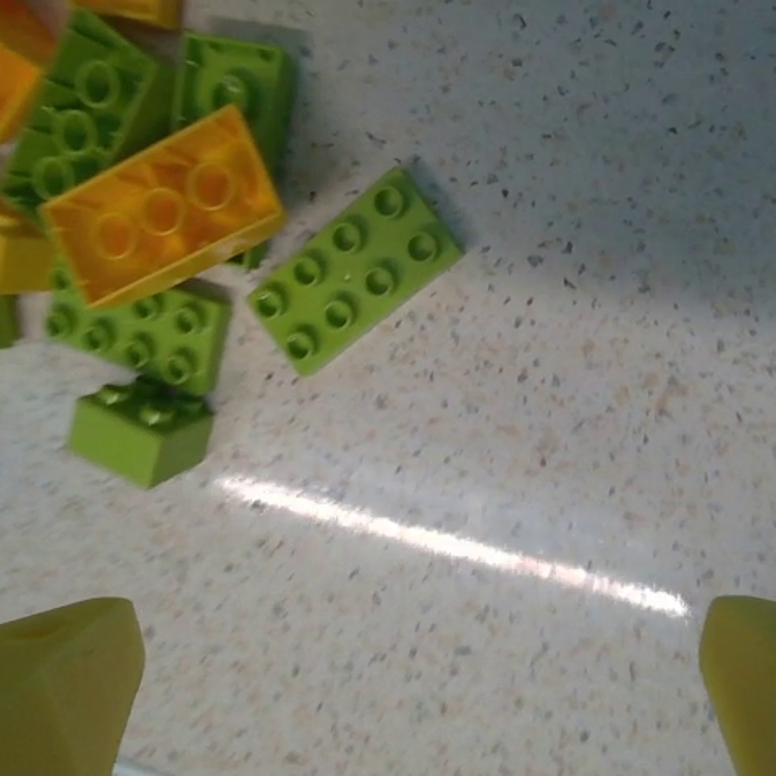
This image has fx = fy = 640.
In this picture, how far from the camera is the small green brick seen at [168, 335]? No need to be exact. 0.21 meters
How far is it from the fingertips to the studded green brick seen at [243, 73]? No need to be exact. 0.17 meters
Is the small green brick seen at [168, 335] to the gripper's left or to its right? left
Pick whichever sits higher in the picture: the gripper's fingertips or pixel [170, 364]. pixel [170, 364]
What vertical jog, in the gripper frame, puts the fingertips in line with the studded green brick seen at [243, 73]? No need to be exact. up: 0.08 meters
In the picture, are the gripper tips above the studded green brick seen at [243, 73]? no
